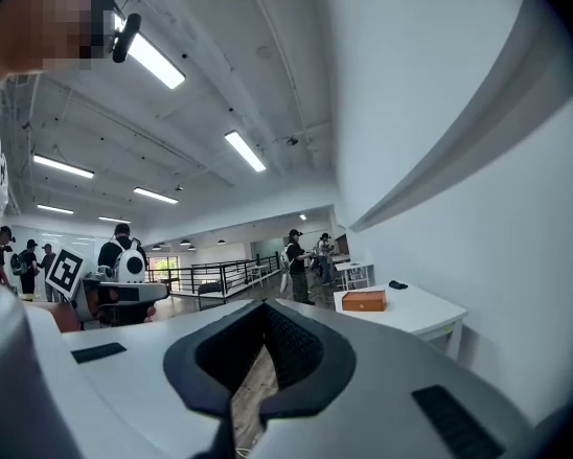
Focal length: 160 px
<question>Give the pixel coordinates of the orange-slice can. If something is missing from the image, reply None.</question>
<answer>None</answer>
<question>Give the pixel coordinates of the box. If something is missing from the image, reply None.</question>
<answer>(364, 299)</answer>
